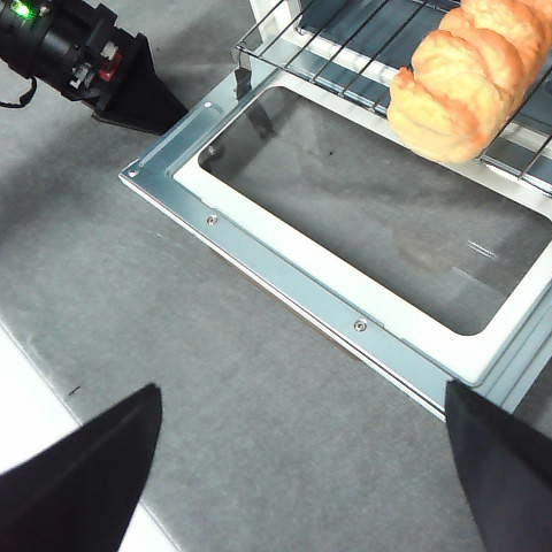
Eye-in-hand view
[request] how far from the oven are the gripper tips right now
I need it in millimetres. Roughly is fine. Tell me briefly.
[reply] 226 millimetres from the fingertips.
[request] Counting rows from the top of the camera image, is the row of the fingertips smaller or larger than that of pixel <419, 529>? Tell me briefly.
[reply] The row number is smaller for the fingertips.
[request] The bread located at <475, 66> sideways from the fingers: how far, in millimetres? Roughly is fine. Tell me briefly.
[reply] 81 millimetres right, approximately.
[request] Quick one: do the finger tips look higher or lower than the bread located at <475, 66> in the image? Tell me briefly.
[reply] In the image, the finger tips appear lower than the bread located at <475, 66>.
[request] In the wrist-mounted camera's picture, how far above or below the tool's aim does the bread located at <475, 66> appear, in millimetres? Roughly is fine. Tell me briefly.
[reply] The bread located at <475, 66> is 75 millimetres up.
